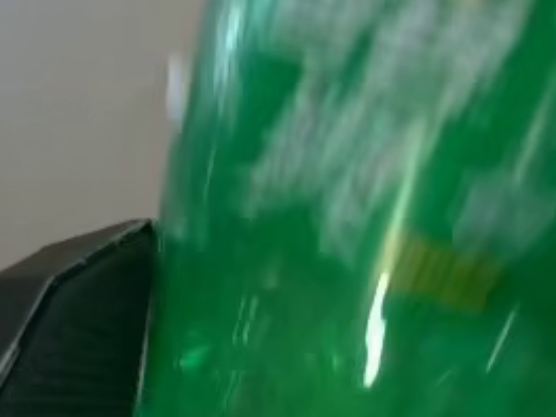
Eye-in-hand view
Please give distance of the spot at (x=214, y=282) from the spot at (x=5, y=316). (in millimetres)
Estimated: 23 mm.

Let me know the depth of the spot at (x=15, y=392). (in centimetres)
Roughly 6.8 cm from the viewpoint.

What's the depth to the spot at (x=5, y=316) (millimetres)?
Close to 73 mm.

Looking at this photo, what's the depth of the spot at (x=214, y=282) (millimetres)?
Depth: 90 mm.

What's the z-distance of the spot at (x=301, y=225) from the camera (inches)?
Somewhere near 3.3 in.

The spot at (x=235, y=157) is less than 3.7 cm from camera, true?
no

